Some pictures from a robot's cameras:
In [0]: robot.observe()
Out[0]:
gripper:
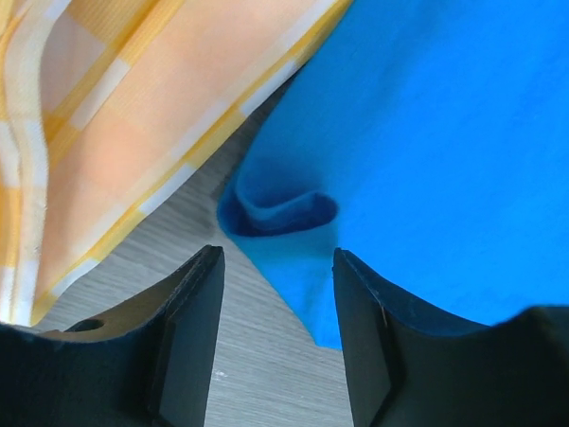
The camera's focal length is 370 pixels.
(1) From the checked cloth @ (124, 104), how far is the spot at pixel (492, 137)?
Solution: 160 mm
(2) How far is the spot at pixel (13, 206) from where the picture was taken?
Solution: 107 mm
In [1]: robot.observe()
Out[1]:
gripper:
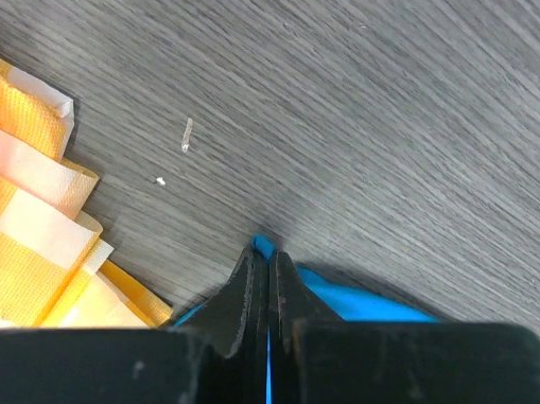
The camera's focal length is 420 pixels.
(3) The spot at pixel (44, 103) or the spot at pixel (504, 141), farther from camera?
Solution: the spot at pixel (504, 141)
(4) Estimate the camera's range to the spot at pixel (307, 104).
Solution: 132 mm
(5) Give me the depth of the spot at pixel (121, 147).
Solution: 132 mm
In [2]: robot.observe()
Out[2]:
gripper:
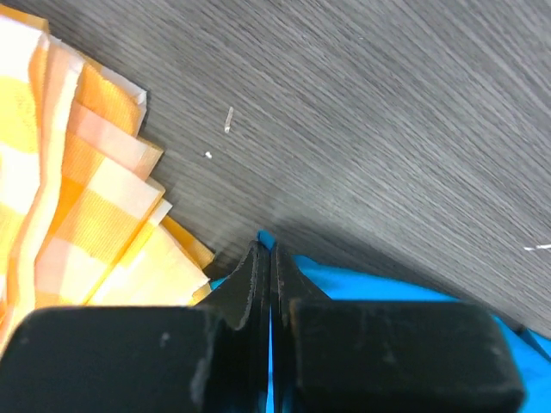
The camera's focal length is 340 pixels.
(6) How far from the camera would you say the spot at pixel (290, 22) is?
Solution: 131 mm
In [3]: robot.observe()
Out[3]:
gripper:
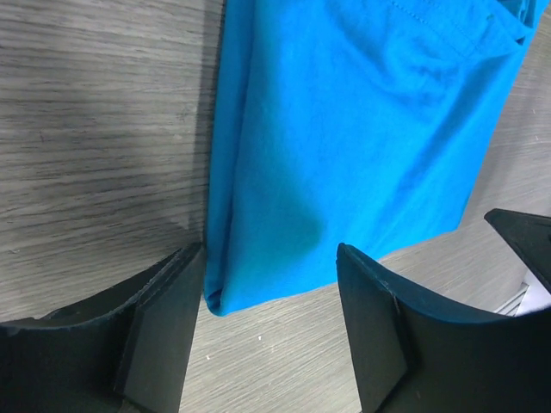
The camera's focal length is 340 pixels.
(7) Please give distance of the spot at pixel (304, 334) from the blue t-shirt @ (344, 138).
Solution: 143 mm
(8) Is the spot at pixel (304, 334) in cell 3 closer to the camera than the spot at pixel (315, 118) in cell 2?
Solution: nope
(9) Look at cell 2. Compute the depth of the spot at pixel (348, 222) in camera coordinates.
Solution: 169 mm
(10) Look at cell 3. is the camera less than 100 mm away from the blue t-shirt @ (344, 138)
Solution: nope
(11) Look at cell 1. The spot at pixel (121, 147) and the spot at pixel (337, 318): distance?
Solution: 86 mm
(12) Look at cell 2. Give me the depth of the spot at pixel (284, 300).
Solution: 82 mm
